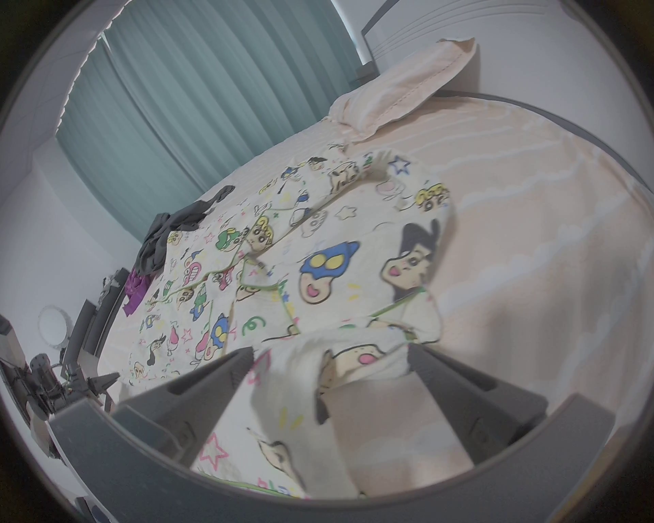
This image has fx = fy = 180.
Looking at point 427,115 and point 319,282, what sits nearer the lens is point 319,282.
Seen from the camera, point 337,262 lies at a depth of 0.122 metres.
From the viewpoint of this photo, point 281,225 is 0.223 metres away.
In the depth comparison of point 363,372 and point 245,131, the closer one is point 363,372.
